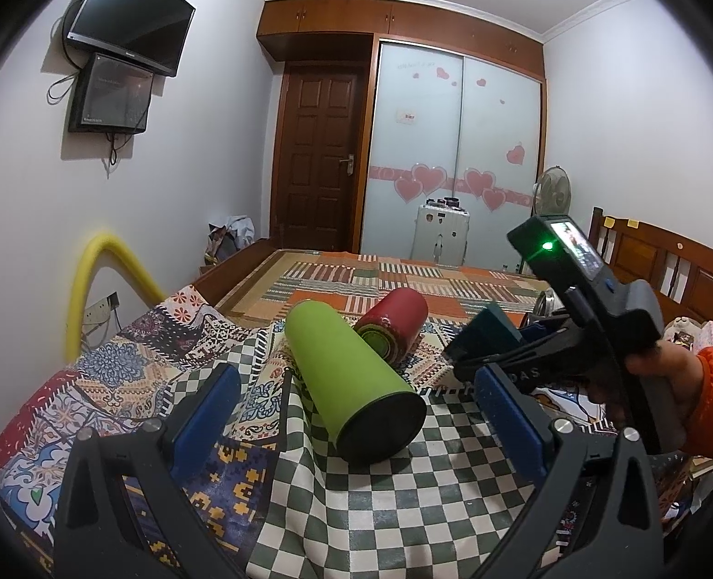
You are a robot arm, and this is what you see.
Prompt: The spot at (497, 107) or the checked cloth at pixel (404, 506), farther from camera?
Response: spot at (497, 107)

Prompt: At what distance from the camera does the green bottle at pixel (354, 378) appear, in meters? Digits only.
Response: 0.17

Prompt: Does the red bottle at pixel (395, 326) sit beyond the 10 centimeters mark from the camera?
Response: yes

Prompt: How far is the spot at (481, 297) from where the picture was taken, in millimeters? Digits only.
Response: 1020

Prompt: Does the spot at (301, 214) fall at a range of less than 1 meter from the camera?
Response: no

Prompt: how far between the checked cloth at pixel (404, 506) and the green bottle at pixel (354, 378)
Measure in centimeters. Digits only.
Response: 9

